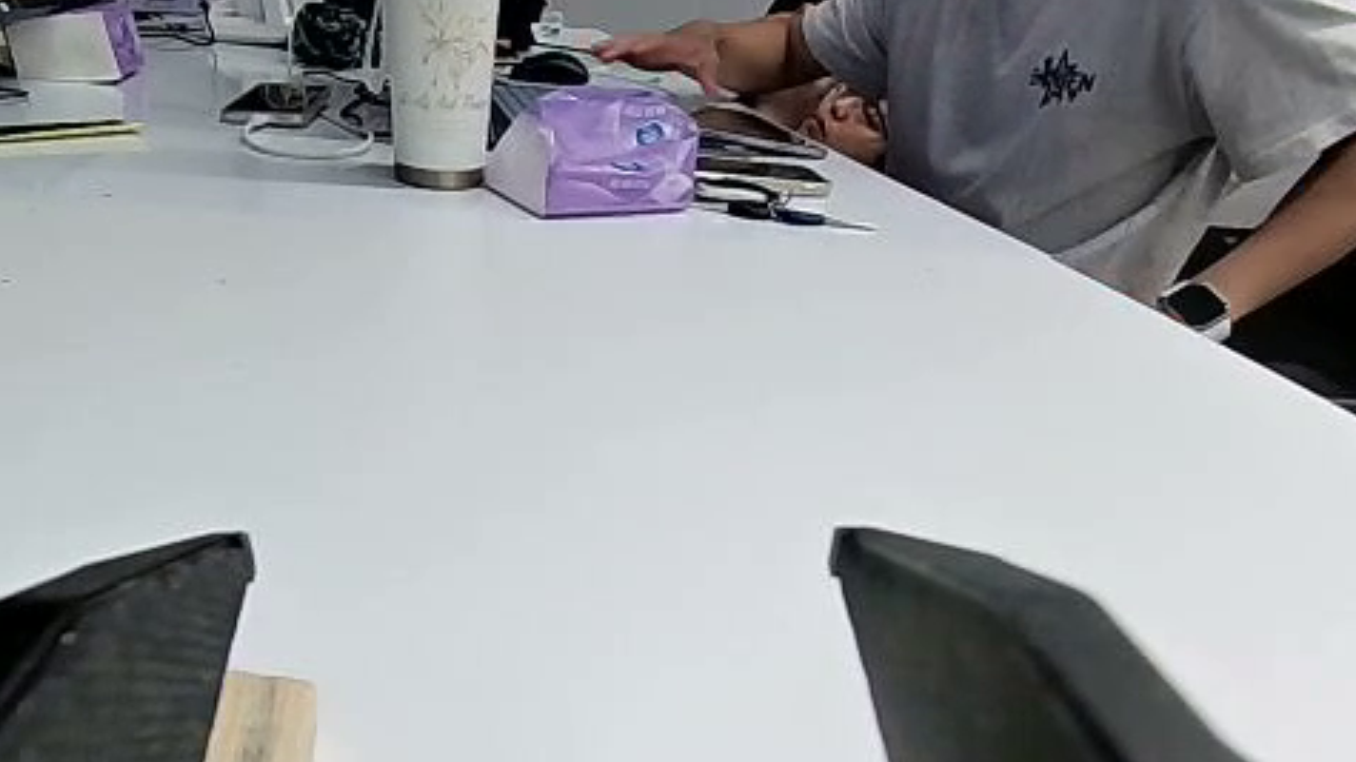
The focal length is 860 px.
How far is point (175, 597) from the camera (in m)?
0.084
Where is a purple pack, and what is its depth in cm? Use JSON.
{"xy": [595, 152], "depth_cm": 54.1}
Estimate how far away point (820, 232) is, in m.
0.591
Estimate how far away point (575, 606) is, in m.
0.230
